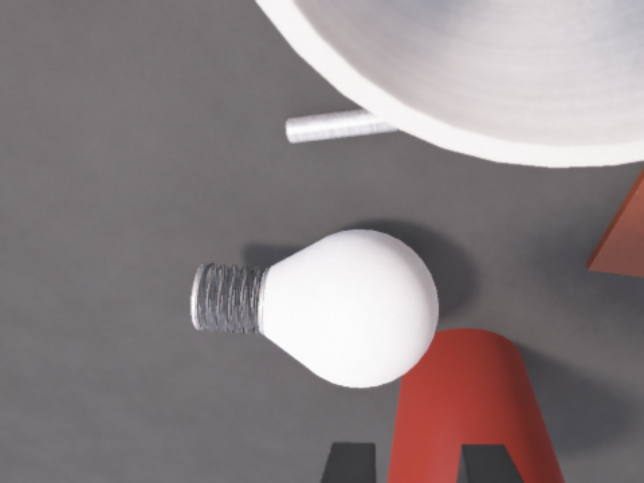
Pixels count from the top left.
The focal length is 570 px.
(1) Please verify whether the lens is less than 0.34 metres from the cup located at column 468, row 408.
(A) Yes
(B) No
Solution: A
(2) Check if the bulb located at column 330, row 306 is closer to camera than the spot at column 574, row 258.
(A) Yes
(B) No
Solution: A
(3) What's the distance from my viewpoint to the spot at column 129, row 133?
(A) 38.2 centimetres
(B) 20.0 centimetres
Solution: B
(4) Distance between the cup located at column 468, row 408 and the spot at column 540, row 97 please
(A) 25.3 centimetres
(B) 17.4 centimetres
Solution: B
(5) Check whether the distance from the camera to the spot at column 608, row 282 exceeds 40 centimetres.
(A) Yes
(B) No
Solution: B
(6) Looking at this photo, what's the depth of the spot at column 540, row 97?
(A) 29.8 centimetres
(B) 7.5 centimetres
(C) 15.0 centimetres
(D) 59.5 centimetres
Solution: B
